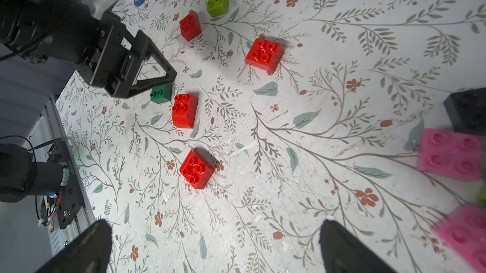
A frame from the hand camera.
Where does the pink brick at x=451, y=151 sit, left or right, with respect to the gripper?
right
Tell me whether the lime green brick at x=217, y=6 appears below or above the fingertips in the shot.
Above.
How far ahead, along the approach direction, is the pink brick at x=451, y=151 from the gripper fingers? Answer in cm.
7.4
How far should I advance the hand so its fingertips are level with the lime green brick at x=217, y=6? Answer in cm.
33.1
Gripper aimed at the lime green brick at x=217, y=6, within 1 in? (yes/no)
No.
